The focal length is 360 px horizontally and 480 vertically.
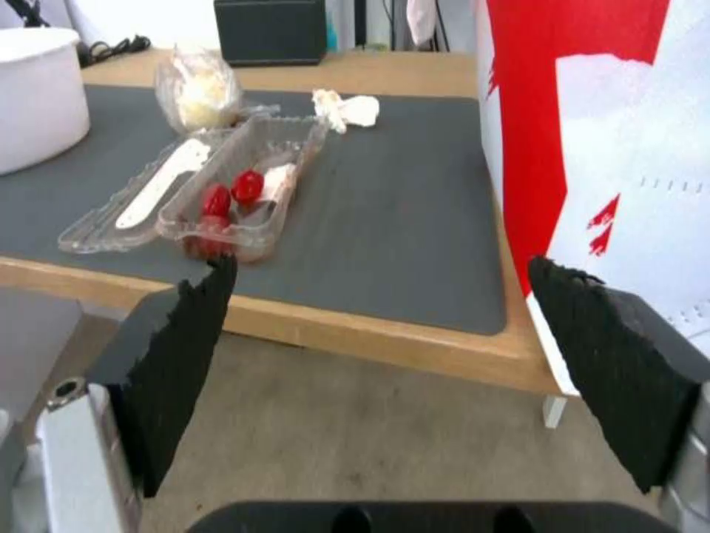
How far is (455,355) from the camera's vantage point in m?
0.25

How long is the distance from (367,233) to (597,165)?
0.636ft

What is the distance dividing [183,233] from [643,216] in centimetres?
30.4

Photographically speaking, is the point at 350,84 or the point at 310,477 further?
the point at 310,477

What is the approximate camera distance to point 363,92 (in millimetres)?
596

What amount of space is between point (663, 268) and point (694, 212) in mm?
22

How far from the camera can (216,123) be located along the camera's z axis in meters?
0.48

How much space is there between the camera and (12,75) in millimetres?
397

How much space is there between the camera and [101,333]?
1316mm

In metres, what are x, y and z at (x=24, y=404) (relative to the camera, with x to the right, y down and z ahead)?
(-1.038, 0.317, 1.103)

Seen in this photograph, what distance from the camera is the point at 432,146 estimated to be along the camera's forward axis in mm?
443

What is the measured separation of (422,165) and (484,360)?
0.705 feet

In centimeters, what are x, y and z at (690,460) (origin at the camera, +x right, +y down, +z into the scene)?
(6.7, 2.9, 7.2)

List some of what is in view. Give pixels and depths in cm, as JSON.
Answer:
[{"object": "takeout bag", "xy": [629, 149], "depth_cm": 15.8}, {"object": "box", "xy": [214, 184], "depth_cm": 34.2}]

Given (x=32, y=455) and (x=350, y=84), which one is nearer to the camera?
(x=32, y=455)

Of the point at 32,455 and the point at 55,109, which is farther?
the point at 55,109

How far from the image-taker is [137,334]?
84 millimetres

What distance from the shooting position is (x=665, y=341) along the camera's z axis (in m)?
0.08
